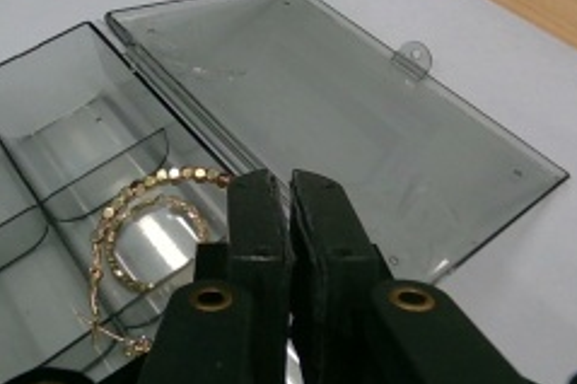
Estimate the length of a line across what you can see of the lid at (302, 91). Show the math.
Actual size ~ 18.5 cm
Edges: (167, 3), (504, 223)
Apparent size = sqrt((504 - 167)**2 + (223 - 3)**2) = 402 px
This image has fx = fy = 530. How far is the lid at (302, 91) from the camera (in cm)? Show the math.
Distance from the camera = focal length * actual size / apparent size = 530 * 18.5 / 402 = 24.4 cm
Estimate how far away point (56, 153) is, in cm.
25.0
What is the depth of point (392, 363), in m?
0.062
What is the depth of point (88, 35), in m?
0.241
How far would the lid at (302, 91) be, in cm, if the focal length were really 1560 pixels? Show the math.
Distance from the camera = focal length * actual size / apparent size = 1560 * 18.5 / 402 = 71.8 cm
